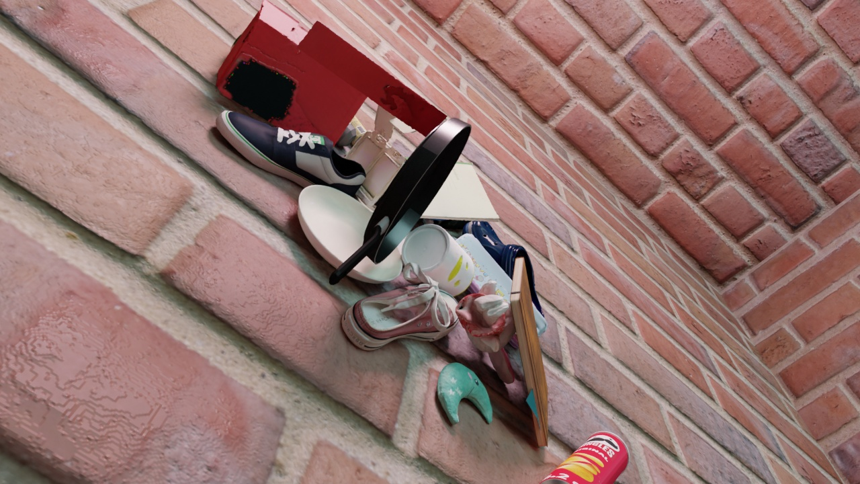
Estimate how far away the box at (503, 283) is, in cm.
104.9
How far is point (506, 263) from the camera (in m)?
1.140
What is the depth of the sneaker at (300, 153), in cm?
92.2
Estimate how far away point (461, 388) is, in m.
0.809
